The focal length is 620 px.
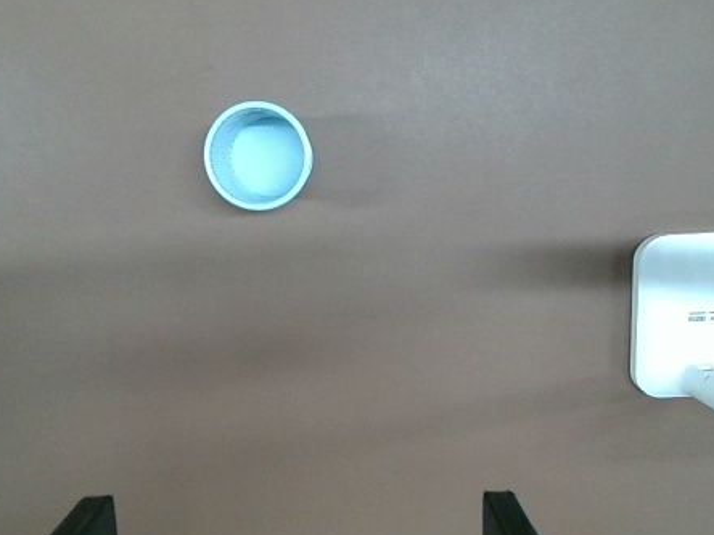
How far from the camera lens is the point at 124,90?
0.604 metres

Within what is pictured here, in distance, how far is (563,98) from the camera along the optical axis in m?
0.601

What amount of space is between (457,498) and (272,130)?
43.8 cm

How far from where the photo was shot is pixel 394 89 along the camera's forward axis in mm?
601

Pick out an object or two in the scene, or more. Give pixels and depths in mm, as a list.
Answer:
- blue cup (258, 156): 607 mm

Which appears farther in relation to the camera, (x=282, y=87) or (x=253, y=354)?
(x=253, y=354)

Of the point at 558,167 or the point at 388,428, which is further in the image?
the point at 388,428

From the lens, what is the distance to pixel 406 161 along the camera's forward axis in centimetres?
61.4

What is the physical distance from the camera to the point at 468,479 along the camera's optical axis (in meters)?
0.675

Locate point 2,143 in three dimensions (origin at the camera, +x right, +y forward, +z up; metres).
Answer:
(-0.356, 0.614, 0.124)

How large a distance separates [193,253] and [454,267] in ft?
0.871

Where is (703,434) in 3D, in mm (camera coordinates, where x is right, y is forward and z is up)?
(368, 663, -178)

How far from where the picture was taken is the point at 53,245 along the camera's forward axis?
63.3cm

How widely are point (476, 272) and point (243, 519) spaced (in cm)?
37.7

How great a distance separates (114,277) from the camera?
0.638 m

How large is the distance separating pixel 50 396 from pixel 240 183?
318mm

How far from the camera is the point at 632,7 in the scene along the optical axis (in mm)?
585
